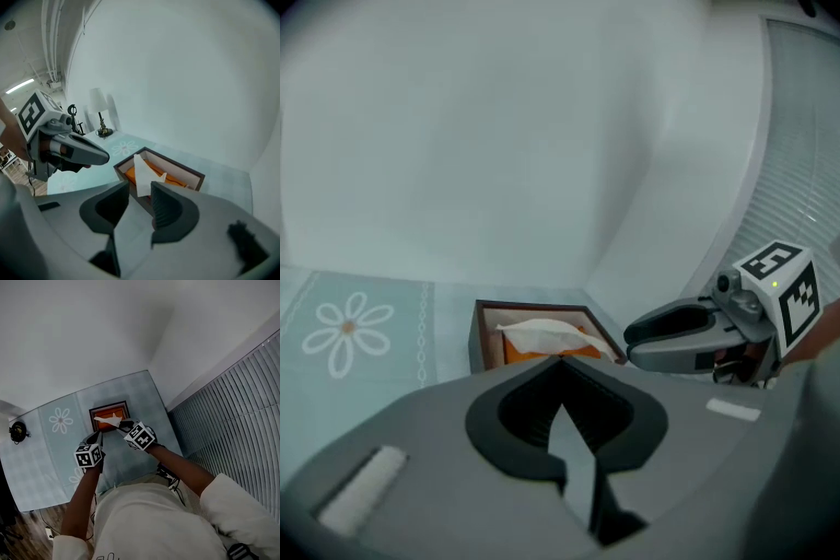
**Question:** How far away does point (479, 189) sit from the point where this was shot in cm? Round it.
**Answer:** 26 centimeters

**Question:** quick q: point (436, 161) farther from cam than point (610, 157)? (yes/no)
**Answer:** No

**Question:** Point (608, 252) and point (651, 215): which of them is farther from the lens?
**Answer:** Point (608, 252)

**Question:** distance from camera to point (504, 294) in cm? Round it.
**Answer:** 38 centimeters

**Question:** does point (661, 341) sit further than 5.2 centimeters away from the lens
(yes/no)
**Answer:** Yes

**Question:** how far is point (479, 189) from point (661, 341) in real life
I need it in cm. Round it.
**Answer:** 35 centimeters

